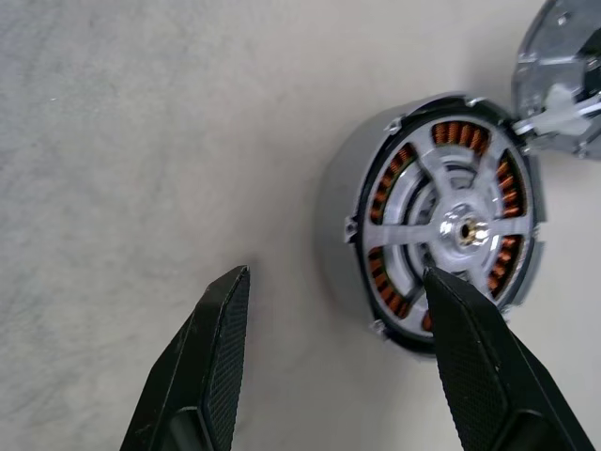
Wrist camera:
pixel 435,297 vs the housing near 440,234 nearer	Pixel 435,297.
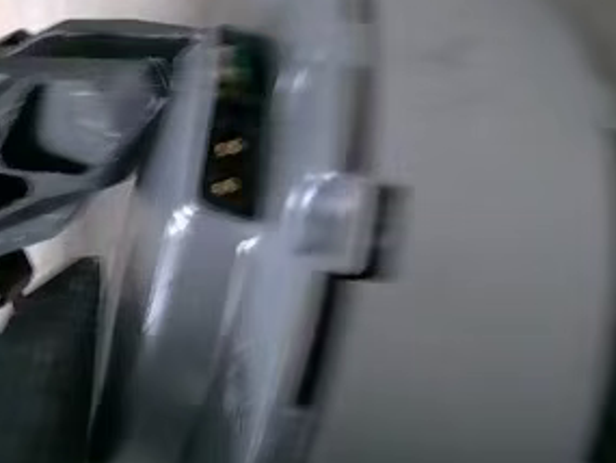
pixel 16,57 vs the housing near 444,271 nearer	The housing near 444,271.
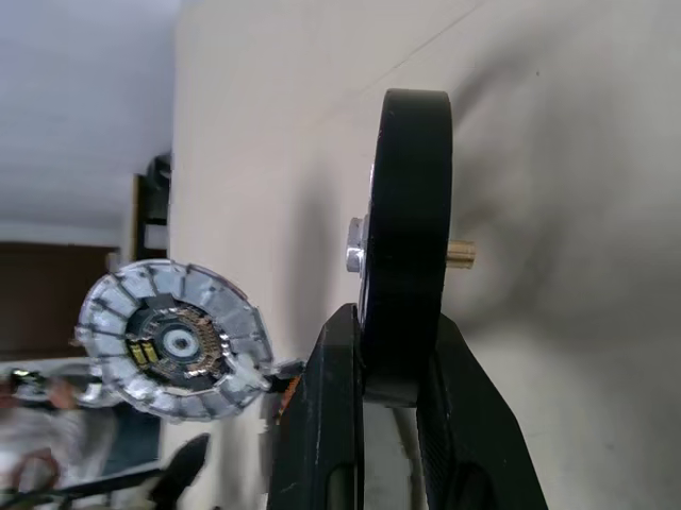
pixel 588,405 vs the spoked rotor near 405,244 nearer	The spoked rotor near 405,244.
